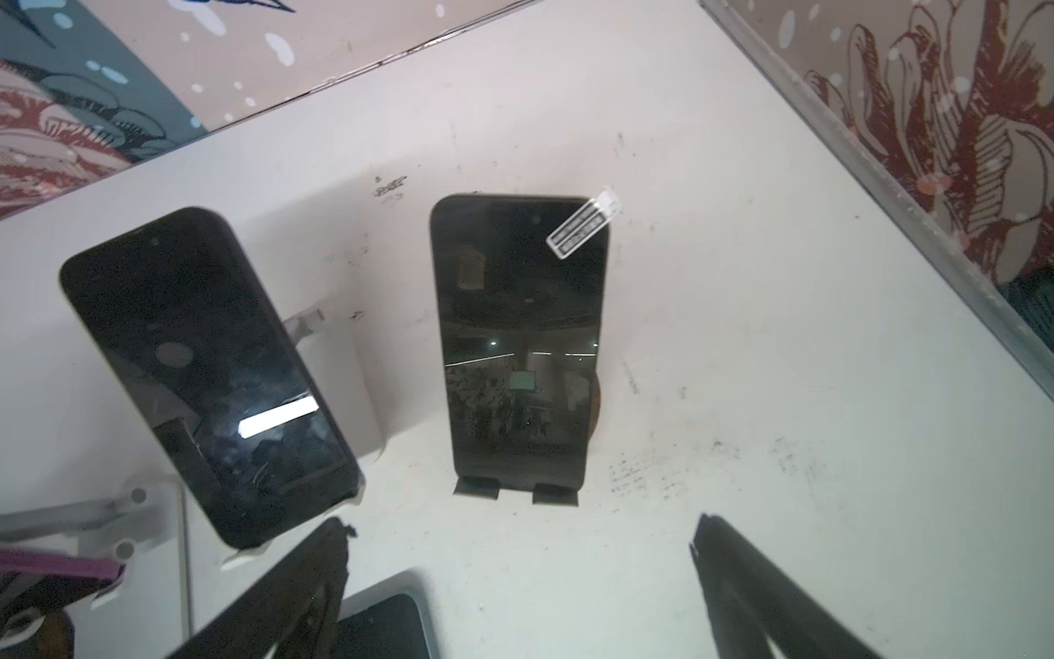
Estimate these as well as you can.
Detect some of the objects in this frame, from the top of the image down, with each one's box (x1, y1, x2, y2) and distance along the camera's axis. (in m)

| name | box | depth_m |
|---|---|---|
| black smartphone | [430, 194, 609, 494] | 0.160 |
| black smartphone | [60, 208, 360, 549] | 0.165 |
| black phone stand | [454, 476, 578, 506] | 0.205 |

